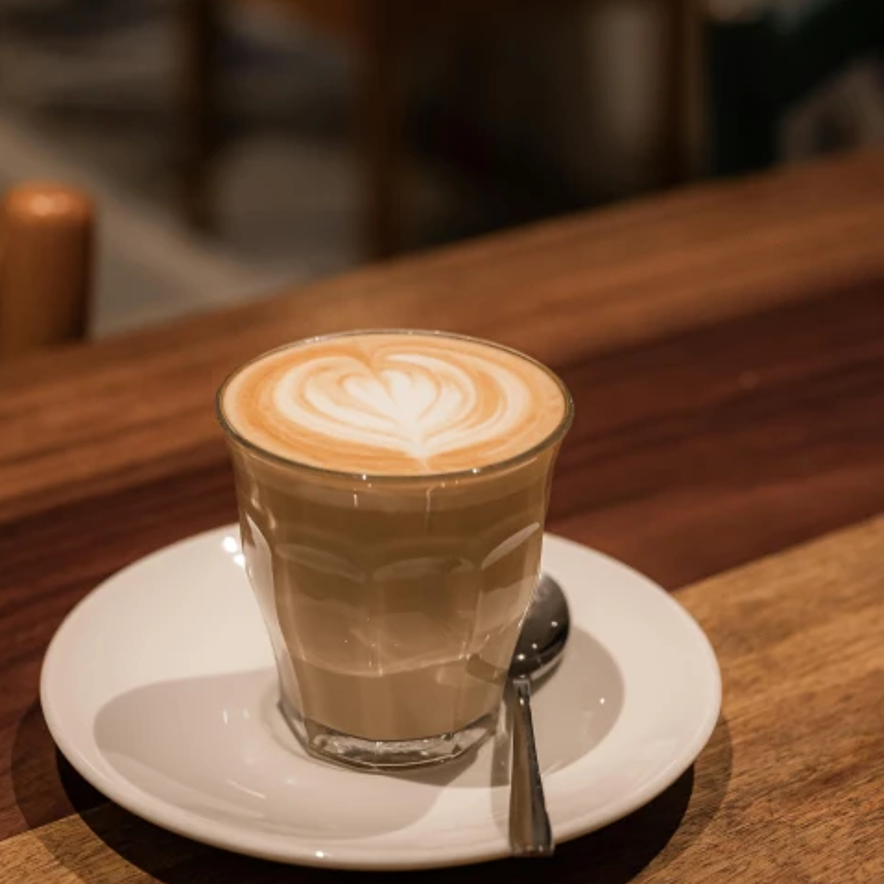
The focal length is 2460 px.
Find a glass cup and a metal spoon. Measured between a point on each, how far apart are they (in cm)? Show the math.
Glass cup: at (392, 593), depth: about 56.4 cm
Metal spoon: at (525, 672), depth: about 60.2 cm
Gap in the image plane: about 3.9 cm
Depth gap = 60.2 - 56.4 = 3.8 cm
Total distance = sqrt(gap in the image plane^2 + depth gap^2) = sqrt(3.9^2 + 3.8^2) = 5.4 cm
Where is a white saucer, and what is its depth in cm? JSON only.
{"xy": [257, 783], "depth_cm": 56.3}
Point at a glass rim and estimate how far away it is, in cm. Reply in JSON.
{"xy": [395, 477], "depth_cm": 54.1}
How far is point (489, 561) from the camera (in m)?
0.566
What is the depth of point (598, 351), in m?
0.827
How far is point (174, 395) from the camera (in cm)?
79.2
